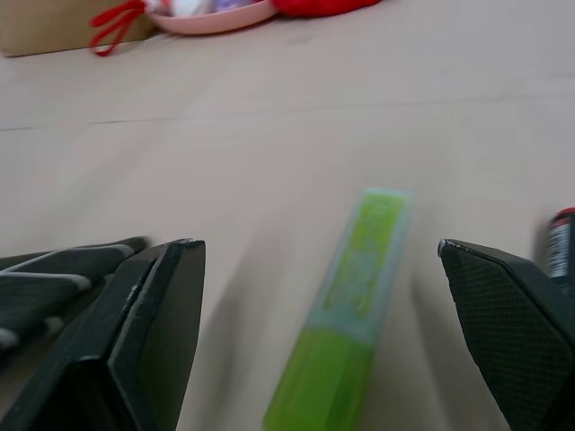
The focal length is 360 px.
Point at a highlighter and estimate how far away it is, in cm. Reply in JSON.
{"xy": [346, 333], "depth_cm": 11.4}
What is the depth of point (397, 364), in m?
0.11
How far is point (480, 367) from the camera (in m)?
0.08
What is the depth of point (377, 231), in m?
0.14
